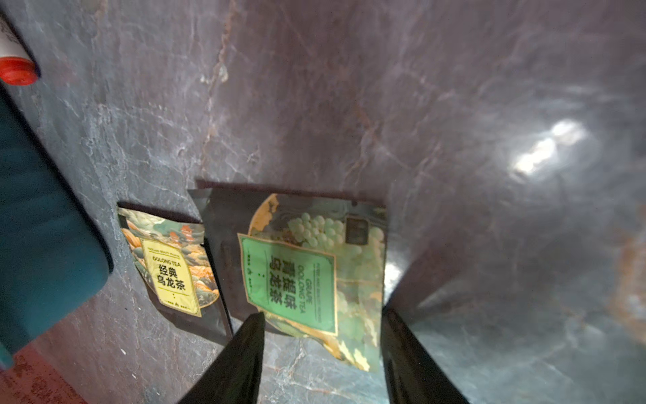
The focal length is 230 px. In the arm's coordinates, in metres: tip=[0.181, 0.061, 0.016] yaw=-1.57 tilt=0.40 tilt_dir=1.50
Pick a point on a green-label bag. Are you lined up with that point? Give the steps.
Green-label bag: pixel (296, 273)
Spot straight below the gripper: (325, 316)
Gap right in the image ≈ -0.014 m
Gap up in the image ≈ 0.016 m
Image right, in the arm's axes = (cos(yaw), sin(yaw)) = (cos(-1.57), sin(-1.57)) = (0.001, -1.000)
Image up, in the arm's axes = (-sin(yaw), cos(yaw)) = (1.000, 0.001)
Move = gap right × image right + gap up × image up = -0.014 × (0.001, -1.000) + 0.016 × (1.000, 0.001) = (0.016, 0.014) m
New position = tip + move = (0.181, 0.061) + (0.016, 0.014) = (0.197, 0.075) m
Distance to move = √(0.016² + 0.014²) = 0.021 m
Lined up (within 0.02 m)? 0.021 ≥ 0.02, so no
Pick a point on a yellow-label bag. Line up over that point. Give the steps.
Yellow-label bag: pixel (170, 270)
Spot straight below the gripper: (325, 316)
Gap right in the image ≈ -0.104 m
Gap up in the image ≈ -0.013 m, after correcting for the viewing angle (in raw pixels, the point is above the landing spot)
Image right, in the arm's axes = (cos(yaw), sin(yaw)) = (cos(-1.57), sin(-1.57)) = (0.001, -1.000)
Image up, in the arm's axes = (-sin(yaw), cos(yaw)) = (1.000, 0.001)
Move = gap right × image right + gap up × image up = -0.104 × (0.001, -1.000) + (-0.013) × (1.000, 0.001) = (-0.013, 0.104) m
New position = tip + move = (0.181, 0.061) + (-0.013, 0.104) = (0.168, 0.165) m
Distance to move = √((-0.013)² + 0.104²) = 0.105 m
Lined up to begin with (within 0.02 m)? 0.105 ≥ 0.02, so no
